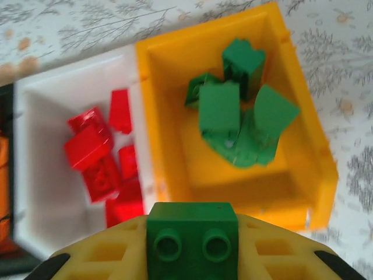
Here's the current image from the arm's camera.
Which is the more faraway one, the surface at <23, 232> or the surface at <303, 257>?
the surface at <23, 232>
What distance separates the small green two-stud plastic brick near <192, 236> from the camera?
around 7.6 centimeters
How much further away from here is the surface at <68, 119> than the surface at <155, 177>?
around 9.1 centimeters
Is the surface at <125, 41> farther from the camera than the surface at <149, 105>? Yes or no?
yes
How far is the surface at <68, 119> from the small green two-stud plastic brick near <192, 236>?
around 23.3 centimeters
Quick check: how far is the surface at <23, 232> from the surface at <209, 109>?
around 17.6 centimeters
